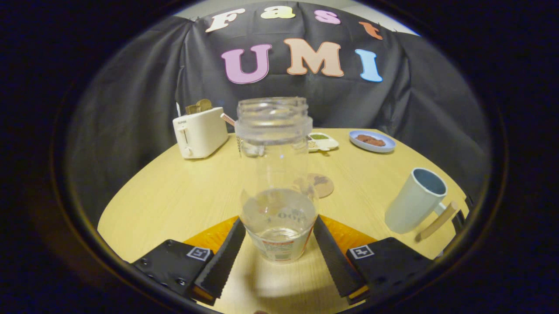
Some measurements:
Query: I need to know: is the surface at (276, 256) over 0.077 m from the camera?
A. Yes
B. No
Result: A. Yes
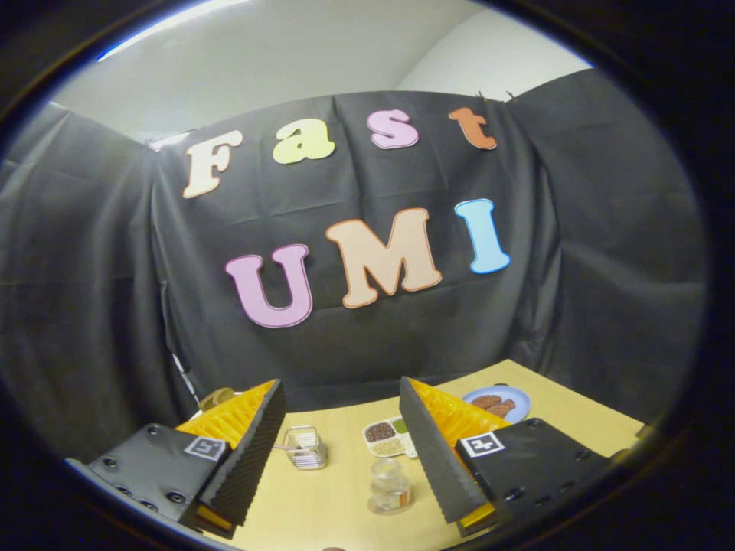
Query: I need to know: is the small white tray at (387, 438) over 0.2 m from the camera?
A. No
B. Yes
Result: B. Yes
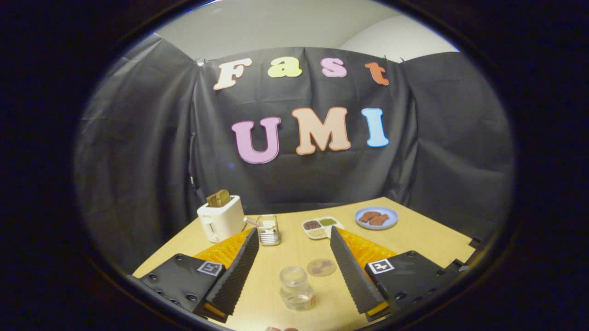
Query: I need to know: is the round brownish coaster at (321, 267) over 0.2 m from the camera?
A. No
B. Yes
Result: B. Yes
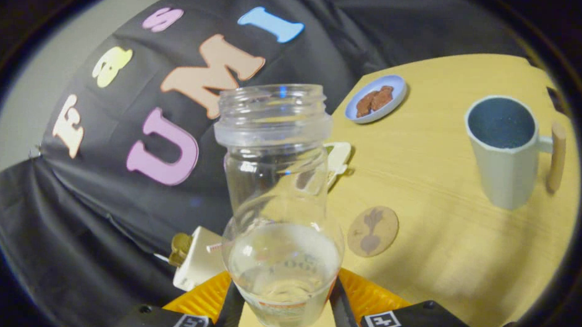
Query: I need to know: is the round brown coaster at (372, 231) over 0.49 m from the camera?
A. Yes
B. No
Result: B. No
